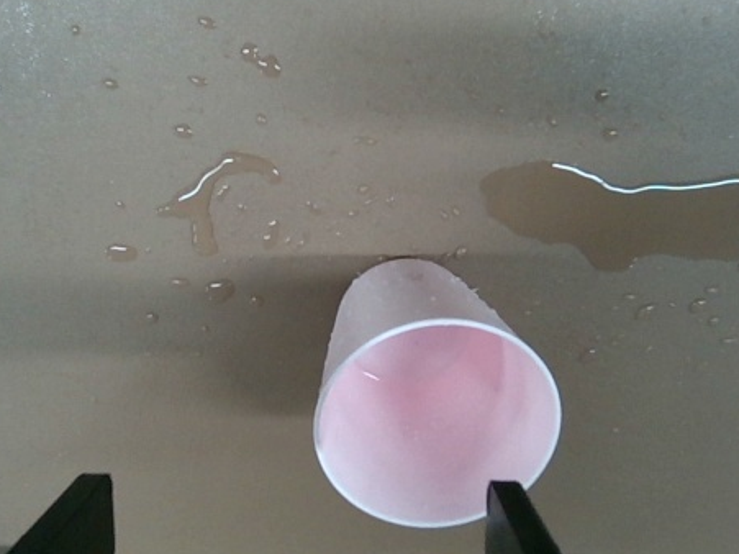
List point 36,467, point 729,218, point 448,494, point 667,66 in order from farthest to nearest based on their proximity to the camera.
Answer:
point 36,467 → point 729,218 → point 667,66 → point 448,494

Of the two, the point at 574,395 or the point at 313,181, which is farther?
the point at 574,395

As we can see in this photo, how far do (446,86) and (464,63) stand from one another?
0.034ft

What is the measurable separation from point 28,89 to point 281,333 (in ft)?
0.45

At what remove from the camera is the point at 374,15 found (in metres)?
0.23

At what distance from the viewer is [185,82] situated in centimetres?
23.5

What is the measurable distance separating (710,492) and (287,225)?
0.25 meters

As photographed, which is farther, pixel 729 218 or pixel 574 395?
pixel 574 395

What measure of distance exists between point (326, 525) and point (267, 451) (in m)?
0.05

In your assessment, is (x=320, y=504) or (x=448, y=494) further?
(x=320, y=504)

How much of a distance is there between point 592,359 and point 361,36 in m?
0.17

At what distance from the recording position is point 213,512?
0.31 meters

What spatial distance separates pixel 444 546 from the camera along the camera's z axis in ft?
1.08

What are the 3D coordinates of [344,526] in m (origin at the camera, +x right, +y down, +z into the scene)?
(-0.013, 0.126, 0.321)

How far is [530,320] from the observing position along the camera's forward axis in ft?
0.93

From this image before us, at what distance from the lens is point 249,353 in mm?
280

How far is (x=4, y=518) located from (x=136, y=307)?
13.9 cm

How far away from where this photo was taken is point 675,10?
0.24 metres

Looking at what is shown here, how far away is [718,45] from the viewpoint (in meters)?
0.24

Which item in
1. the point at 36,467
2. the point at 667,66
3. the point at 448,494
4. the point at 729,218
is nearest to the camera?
the point at 448,494

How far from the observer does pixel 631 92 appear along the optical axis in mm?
250

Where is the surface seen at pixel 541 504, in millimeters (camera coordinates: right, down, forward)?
(87, 115, 324)

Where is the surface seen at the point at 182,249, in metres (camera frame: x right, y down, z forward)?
(-0.078, -0.011, 0.260)
